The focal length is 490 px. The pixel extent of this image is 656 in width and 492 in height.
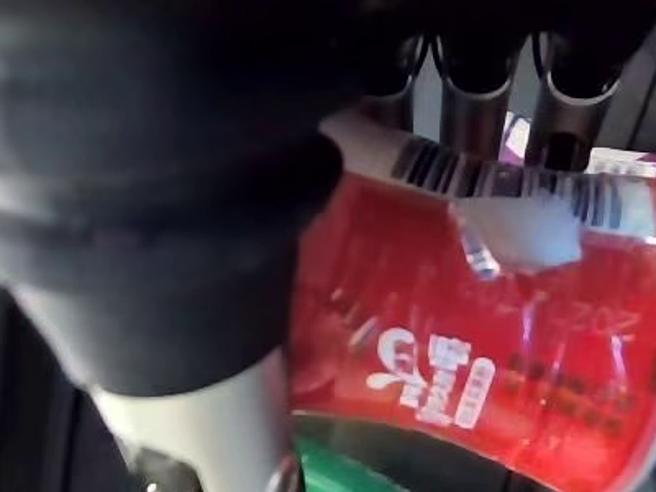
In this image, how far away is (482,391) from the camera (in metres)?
0.083

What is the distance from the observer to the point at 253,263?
5.8 cm

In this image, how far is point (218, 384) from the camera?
6.8cm

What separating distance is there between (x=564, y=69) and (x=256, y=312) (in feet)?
0.283

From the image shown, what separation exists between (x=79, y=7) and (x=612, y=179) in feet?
0.291

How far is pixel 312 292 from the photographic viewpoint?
0.289ft

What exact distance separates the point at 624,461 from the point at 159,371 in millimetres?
76

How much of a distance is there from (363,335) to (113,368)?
0.131ft

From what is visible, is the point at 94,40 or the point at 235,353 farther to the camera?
the point at 235,353

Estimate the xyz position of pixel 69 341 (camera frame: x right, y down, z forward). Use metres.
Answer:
(-0.031, 0.012, 0.064)

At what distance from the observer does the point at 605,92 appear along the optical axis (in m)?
0.111

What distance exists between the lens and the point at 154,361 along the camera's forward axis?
2.52 inches

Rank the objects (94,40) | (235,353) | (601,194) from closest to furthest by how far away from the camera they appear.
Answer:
1. (94,40)
2. (235,353)
3. (601,194)

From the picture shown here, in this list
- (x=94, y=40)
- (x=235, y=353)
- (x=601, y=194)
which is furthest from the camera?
(x=601, y=194)

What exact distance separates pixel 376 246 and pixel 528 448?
0.147 feet

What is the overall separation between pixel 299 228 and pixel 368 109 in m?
0.071

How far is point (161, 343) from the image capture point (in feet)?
0.205

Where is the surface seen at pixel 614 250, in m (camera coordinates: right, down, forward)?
(0.050, 0.001, 0.082)

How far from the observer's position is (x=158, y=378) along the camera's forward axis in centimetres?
6.6

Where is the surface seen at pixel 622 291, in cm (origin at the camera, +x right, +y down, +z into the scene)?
(5.0, 0.8, 7.9)

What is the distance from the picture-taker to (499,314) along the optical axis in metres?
0.083

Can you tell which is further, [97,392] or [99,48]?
[97,392]
